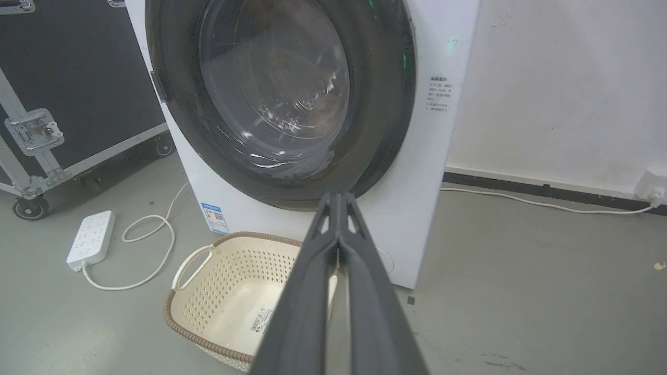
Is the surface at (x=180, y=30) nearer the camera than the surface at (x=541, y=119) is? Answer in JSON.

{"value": true}

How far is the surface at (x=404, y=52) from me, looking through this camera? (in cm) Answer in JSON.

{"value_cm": 29.5}

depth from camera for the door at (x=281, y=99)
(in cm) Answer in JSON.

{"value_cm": 48.0}

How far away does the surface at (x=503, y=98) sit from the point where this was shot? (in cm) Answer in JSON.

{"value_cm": 77.8}

